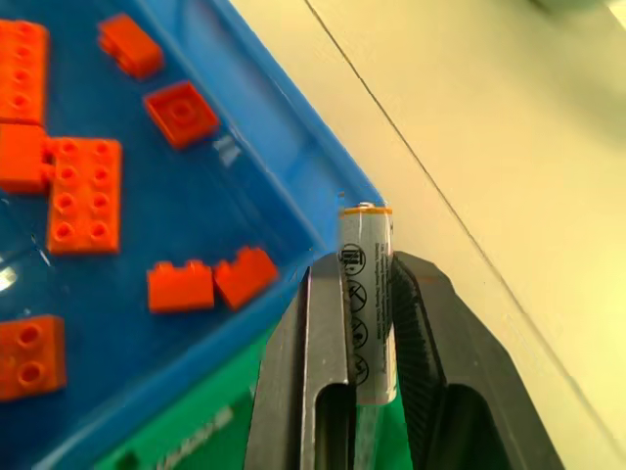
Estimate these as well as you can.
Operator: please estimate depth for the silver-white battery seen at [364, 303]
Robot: 9.4 cm.
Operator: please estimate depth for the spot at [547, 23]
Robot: 38.9 cm.
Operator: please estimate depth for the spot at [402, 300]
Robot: 8.4 cm.
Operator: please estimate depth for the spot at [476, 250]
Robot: 26.8 cm.
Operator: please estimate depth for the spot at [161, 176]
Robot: 21.1 cm.
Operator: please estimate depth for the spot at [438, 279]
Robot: 7.9 cm.
